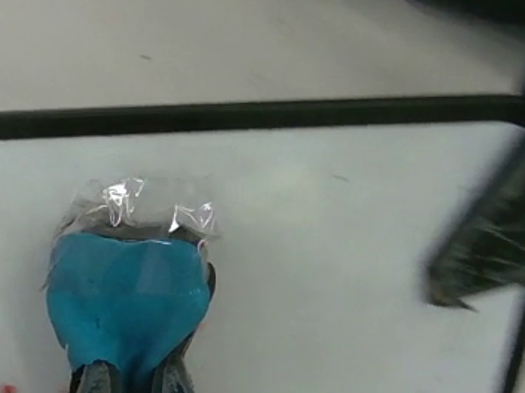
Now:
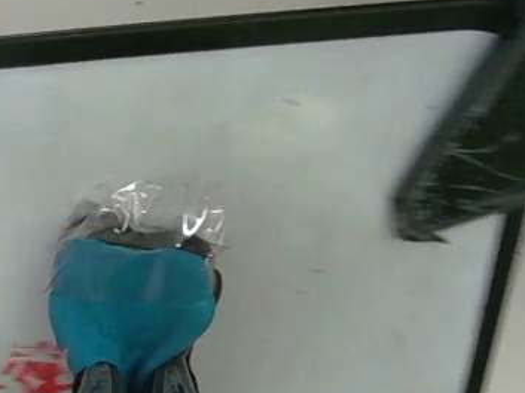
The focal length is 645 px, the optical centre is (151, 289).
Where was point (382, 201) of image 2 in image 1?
[414, 268]
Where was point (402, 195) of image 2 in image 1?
[435, 264]
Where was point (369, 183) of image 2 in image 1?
[406, 251]
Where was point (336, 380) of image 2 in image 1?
out of view
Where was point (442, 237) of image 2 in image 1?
[469, 305]
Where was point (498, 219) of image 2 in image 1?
[522, 292]
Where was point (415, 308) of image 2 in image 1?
[440, 369]
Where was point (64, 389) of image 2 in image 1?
out of view
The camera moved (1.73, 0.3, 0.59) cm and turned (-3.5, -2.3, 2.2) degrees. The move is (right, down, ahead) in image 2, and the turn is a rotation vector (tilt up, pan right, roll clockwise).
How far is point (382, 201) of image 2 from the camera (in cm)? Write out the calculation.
Same point in image 1: (414, 268)
Lens distortion: small
Without the rotation = (414, 268) rotated by (3.5, 2.3, -2.2) degrees = (444, 217)
Shift in x = 444 − 382 = 62 px
Pixels from centre = 444 − 151 = 293 px
Depth = (focal length × move right − pixels from centre × move ahead) / shift = (645 × 1.73 − 293 × 0.59) / 62 = (1115.85 − 172.87) / 62 = 942.98 / 62 = 15.2 cm
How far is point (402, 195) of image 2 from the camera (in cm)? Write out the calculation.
Same point in image 1: (435, 264)
Lens distortion: small
Without the rotation = (435, 264) rotated by (3.5, 2.3, -2.2) degrees = (466, 212)
Shift in x = 466 − 402 = 64 px
Pixels from centre = 466 − 151 = 315 px
Depth = (focal length × move right − pixels from centre × move ahead) / shift = (645 × 1.73 − 315 × 0.59) / 64 = (1115.85 − 185.85) / 64 = 930 / 64 = 14.5 cm
